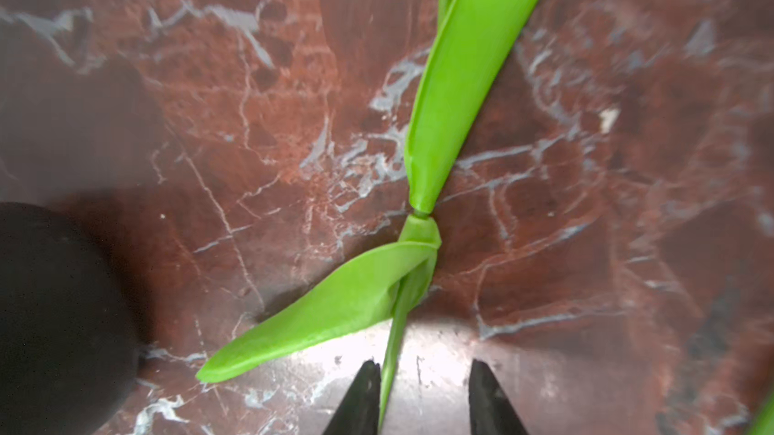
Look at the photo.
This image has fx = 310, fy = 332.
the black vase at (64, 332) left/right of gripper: left
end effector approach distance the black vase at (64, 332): 18 millimeters
